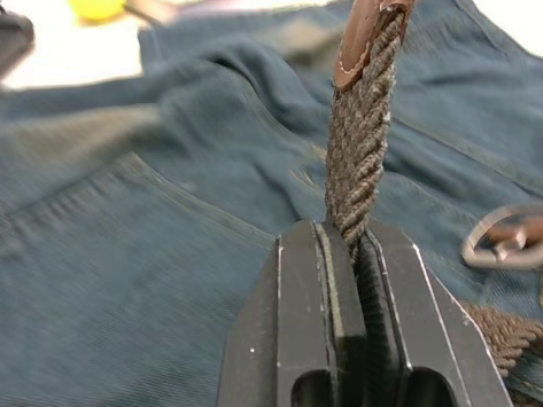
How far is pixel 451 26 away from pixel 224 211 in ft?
1.024

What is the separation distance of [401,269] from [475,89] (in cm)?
34.2

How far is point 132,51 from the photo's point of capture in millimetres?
494

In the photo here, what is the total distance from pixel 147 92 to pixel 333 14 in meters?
0.246

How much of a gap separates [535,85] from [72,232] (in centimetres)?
35.6

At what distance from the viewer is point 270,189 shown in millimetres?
263

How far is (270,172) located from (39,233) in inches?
4.98

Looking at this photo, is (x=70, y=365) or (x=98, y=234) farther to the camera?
(x=98, y=234)

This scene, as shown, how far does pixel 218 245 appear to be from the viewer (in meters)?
0.231

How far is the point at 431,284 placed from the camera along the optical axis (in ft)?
0.216

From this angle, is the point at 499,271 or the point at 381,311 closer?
the point at 381,311

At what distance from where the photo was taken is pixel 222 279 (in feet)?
0.704

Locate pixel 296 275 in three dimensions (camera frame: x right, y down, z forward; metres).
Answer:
(0.004, 0.011, 0.068)

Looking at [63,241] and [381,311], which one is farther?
[63,241]

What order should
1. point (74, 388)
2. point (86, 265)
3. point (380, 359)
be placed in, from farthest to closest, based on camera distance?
1. point (86, 265)
2. point (74, 388)
3. point (380, 359)

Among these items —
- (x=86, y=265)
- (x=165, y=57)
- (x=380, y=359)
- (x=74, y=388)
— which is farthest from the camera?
(x=165, y=57)

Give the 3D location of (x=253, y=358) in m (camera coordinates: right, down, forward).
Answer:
(-0.003, 0.020, 0.059)

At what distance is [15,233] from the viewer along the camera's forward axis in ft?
0.750

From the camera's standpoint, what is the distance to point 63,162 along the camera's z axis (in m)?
0.252

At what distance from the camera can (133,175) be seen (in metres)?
0.260

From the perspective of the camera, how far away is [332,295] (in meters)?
0.065

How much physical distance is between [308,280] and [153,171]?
21.3cm

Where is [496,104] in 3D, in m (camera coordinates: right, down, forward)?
(0.173, -0.076, 0.341)
